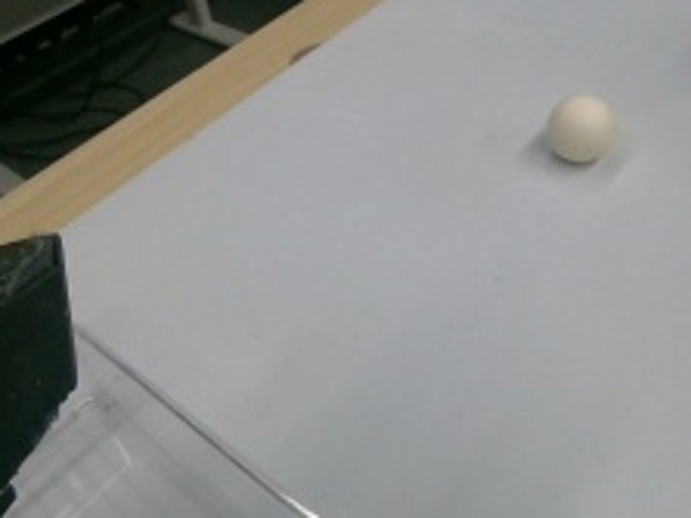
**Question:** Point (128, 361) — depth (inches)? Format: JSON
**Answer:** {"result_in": 13.9}

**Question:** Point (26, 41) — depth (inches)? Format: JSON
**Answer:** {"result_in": 79.9}

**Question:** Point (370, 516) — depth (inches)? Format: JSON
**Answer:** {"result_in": 11.2}

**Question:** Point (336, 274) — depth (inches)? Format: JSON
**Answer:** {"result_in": 14.9}

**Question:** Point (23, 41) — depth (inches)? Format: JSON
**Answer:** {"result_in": 79.7}

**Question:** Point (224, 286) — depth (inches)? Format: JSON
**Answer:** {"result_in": 15.2}

